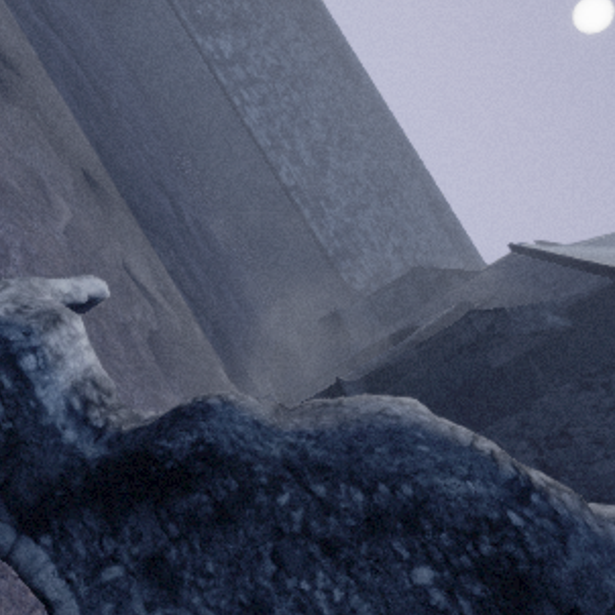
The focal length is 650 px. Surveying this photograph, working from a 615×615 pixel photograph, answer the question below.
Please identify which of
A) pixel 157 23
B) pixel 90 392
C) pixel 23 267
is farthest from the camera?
pixel 157 23

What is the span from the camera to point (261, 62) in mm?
27584

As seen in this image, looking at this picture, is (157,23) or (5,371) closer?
(5,371)

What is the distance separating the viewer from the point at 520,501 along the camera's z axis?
137 inches

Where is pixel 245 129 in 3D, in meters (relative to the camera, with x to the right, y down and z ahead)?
(-2.65, -7.50, 26.27)

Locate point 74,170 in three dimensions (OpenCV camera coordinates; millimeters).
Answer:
(-4541, -2687, 12028)

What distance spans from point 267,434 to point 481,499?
1097 mm

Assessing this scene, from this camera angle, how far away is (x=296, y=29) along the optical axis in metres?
29.6

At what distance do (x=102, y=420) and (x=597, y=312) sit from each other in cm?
1073

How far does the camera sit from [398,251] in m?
29.5

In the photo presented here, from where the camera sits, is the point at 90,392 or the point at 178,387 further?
the point at 178,387

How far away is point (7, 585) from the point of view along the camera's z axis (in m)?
5.29

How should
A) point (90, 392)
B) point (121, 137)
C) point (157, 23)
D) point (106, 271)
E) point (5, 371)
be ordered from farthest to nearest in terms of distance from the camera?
point (157, 23)
point (121, 137)
point (106, 271)
point (90, 392)
point (5, 371)

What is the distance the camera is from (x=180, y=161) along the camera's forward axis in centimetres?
2305

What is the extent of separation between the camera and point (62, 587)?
357cm

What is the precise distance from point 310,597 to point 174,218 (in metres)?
15.4

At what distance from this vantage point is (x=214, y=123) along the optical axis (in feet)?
86.1

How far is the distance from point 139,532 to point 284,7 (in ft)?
99.4

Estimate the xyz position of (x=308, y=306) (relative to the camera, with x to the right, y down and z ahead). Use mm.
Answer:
(-74, -191, 27237)

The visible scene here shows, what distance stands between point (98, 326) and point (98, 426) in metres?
6.07

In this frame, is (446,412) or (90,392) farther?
(446,412)

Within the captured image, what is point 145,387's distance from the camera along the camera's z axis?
9900 millimetres

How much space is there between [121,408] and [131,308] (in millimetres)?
7349
